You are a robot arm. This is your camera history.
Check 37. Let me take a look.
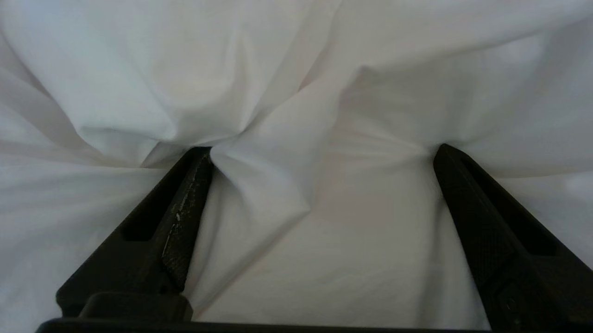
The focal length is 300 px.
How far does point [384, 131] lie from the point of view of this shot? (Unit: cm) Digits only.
11.7
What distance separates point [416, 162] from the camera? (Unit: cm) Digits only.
11.6
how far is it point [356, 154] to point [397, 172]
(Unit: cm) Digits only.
1.7
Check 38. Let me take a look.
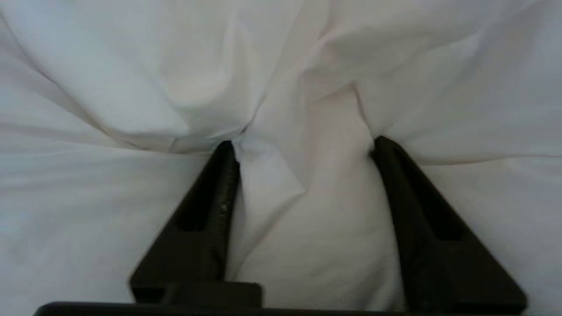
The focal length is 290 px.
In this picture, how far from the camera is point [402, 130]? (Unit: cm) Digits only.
12.7
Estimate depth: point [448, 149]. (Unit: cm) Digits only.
12.4
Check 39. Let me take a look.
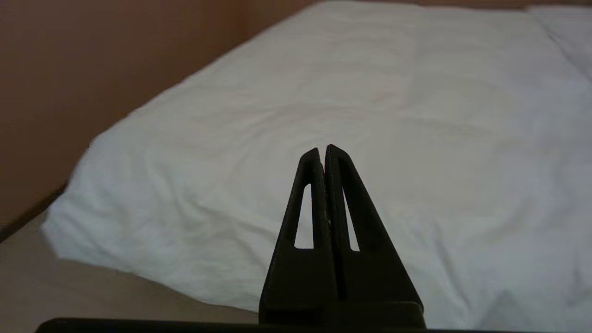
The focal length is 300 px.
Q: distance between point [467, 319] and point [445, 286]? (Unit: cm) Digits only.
4.9
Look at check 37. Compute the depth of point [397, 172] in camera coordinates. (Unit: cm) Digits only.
11.4
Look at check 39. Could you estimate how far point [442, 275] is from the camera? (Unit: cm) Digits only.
44.0
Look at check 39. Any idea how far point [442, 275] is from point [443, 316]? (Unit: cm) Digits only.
5.5
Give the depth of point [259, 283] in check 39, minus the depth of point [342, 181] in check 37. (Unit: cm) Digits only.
36.1
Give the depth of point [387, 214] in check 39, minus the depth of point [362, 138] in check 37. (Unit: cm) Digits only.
37.9
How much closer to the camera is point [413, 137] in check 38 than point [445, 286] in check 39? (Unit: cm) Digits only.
30.6
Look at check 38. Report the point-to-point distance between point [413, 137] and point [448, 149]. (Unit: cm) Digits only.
1.5
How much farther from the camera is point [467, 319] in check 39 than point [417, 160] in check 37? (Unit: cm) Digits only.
30.2
